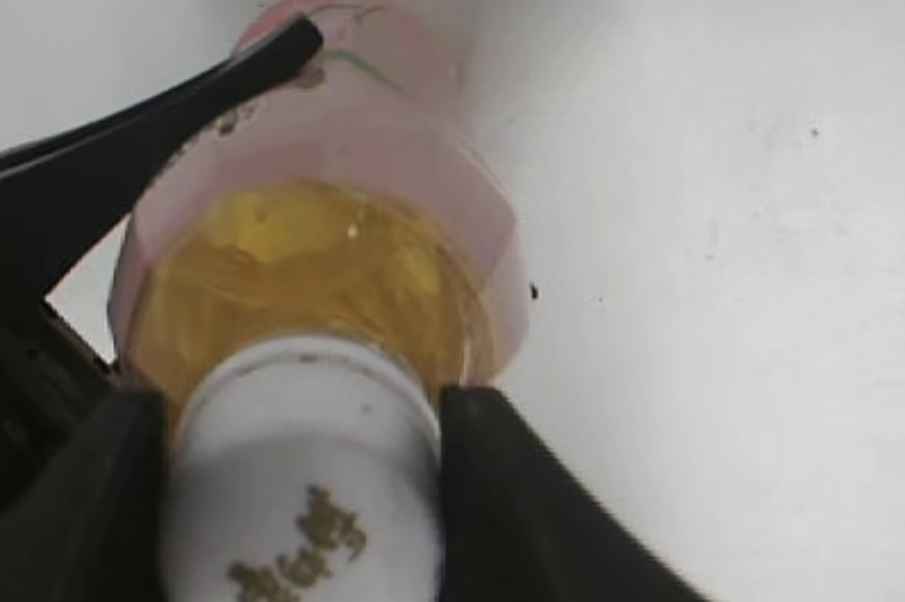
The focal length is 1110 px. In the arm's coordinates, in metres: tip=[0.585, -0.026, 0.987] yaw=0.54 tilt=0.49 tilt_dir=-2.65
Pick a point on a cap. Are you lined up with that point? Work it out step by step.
Cap: pixel (301, 516)
Where the gripper would land: (305, 470)
Offset right in the image ~ 0.004 m
Offset up in the image ~ 0.002 m
Image right, in the arm's axes = (cos(yaw), sin(yaw)) = (cos(0.54), sin(0.54)) = (0.858, 0.514)
Image up, in the arm's axes = (-sin(yaw), cos(yaw)) = (-0.514, 0.858)
Move = offset right * image right + offset up * image up = 0.004 * (0.858, 0.514) + 0.002 * (-0.514, 0.858) = (0.002, 0.004) m
Target = tip + move = (0.585, -0.026) + (0.002, 0.004) = (0.587, -0.022) m
Distance to move = sqrt(0.002**2 + 0.004**2) = 0.004 m
Lined up (within 0.02 m)? 0.004 < 0.02, so yes
